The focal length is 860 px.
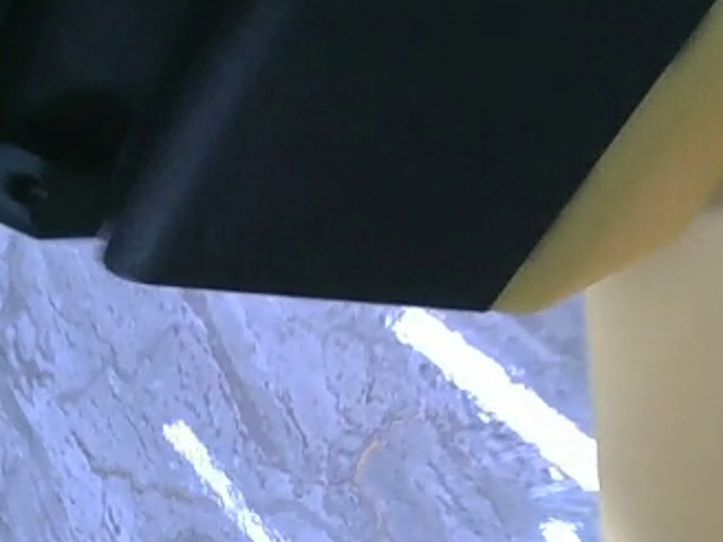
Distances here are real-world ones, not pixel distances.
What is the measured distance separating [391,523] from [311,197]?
96 mm

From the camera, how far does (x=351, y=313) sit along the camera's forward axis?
0.504 feet

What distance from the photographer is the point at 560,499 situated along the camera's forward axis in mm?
130

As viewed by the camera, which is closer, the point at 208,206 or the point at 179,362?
the point at 208,206

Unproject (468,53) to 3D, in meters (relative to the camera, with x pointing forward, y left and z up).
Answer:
(0.067, -0.008, 0.017)

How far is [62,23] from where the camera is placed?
0.07 m

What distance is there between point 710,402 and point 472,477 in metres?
0.04

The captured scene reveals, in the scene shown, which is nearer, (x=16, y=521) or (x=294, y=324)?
(x=294, y=324)

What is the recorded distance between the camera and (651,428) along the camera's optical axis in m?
0.12

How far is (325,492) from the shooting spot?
161mm

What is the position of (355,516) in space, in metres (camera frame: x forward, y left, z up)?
(0.156, 0.001, -0.045)

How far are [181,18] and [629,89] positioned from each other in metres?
0.04

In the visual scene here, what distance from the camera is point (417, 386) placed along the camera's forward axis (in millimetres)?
145

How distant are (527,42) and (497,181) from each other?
0.01 meters

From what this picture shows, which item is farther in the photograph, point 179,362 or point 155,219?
point 179,362

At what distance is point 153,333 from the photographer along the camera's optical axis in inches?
7.51

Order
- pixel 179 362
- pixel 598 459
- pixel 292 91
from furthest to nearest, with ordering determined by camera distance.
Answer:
pixel 179 362
pixel 598 459
pixel 292 91

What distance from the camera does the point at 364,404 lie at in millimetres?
153

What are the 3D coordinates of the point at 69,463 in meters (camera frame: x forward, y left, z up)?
(0.217, 0.075, -0.050)

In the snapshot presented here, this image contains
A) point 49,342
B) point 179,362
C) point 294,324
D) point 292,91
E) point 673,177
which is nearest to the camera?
point 292,91

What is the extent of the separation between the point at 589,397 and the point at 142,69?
0.08 m

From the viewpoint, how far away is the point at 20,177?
0.240ft
